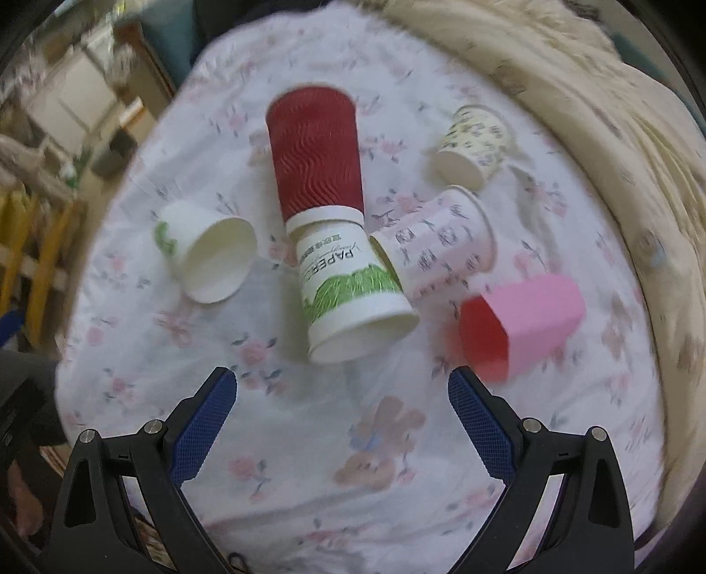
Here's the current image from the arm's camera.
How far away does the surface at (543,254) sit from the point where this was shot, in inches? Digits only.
7.9

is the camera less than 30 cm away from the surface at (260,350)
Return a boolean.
true

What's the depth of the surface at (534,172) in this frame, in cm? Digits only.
21.4

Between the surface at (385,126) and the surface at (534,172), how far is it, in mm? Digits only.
172

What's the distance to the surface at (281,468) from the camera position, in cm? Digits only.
17.7

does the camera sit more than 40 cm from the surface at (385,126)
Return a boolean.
false

